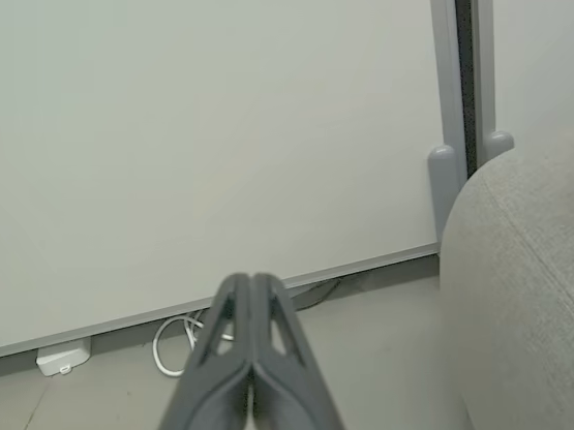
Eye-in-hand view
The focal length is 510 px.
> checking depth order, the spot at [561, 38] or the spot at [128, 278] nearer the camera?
the spot at [561, 38]
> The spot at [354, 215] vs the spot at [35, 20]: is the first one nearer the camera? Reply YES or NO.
NO
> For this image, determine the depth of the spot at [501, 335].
358 mm
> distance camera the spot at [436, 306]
810 mm
